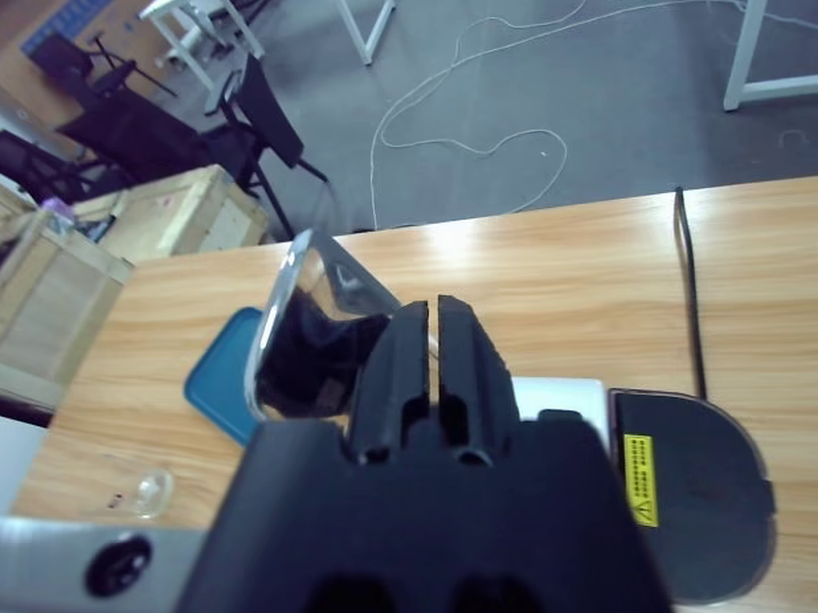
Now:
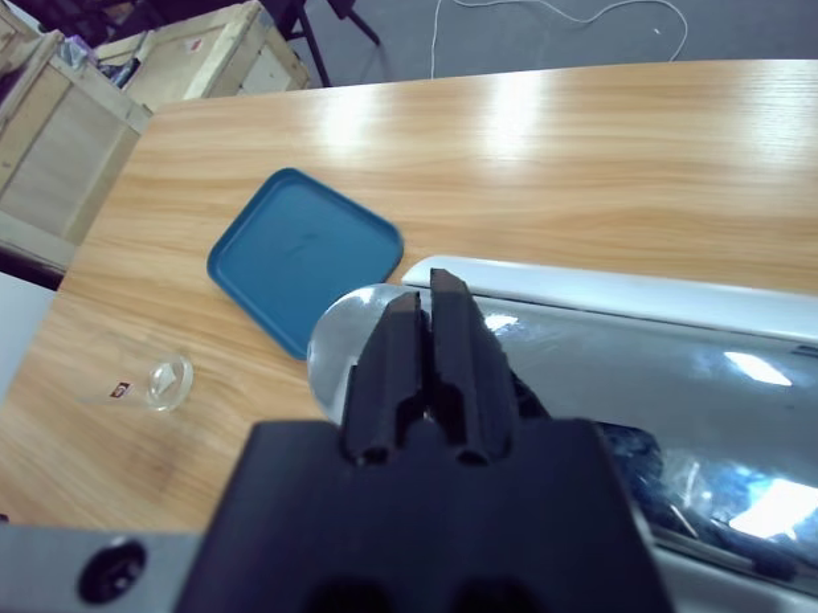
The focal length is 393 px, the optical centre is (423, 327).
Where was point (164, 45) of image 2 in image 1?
[138, 203]
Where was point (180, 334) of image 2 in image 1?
[162, 450]
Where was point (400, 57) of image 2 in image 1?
[345, 190]
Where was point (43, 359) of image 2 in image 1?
[36, 489]
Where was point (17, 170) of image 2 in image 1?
[11, 324]
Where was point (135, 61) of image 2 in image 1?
[112, 217]
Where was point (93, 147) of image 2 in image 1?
[78, 298]
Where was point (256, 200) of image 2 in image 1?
[223, 334]
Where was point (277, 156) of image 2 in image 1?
[239, 298]
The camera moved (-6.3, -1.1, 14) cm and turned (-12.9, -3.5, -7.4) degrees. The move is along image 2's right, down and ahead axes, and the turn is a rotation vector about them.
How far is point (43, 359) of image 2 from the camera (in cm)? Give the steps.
Match in image 1: (36, 489)
Lens distortion: too large to triangulate
Depth by eye ≈ 57.0 cm
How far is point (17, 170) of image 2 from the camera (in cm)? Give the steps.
Match in image 1: (11, 324)
Lens distortion: too large to triangulate
Depth by eye ≈ 72.3 cm
